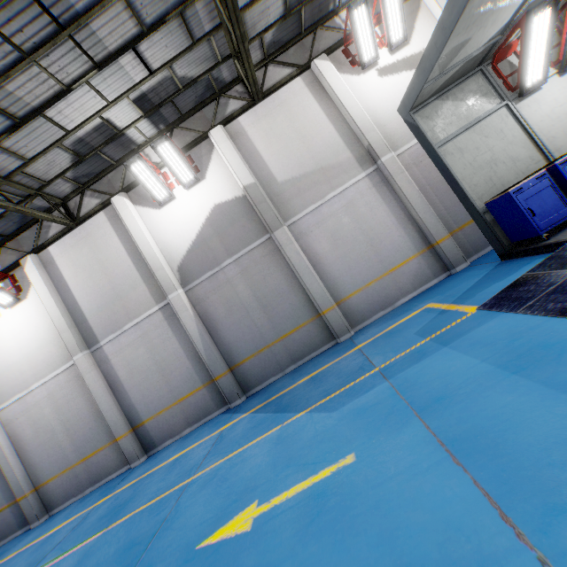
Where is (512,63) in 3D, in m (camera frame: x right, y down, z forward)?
(5.40, -5.19, 6.68)

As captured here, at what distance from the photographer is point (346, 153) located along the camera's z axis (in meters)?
9.06

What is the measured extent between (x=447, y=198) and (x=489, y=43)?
3730mm

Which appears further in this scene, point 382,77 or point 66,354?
point 66,354

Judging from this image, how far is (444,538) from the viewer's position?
1.80 metres

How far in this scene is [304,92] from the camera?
927 cm

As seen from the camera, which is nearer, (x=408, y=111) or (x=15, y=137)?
(x=408, y=111)

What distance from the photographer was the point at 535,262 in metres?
5.40

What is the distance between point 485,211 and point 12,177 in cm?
1267

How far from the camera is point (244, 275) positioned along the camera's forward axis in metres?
9.26

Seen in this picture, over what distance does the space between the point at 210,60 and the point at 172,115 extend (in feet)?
6.88

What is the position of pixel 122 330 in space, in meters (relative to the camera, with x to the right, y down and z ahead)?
(-5.45, 1.61, 9.61)

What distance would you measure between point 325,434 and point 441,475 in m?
1.90

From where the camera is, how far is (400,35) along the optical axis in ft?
28.7

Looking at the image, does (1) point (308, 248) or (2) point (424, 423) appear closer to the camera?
(2) point (424, 423)

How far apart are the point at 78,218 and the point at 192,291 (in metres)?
4.90

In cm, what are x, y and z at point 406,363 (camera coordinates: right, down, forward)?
(197, 128, 454)

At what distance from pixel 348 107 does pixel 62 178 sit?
30.9ft

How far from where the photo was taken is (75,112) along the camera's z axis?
7598 mm

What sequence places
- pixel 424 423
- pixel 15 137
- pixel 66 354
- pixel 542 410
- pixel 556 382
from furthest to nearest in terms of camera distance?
pixel 66 354
pixel 15 137
pixel 424 423
pixel 556 382
pixel 542 410

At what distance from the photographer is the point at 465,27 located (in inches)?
195

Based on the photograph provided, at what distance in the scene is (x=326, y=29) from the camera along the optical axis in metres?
9.29

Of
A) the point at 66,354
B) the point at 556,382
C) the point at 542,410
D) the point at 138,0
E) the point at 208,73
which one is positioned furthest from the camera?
the point at 66,354
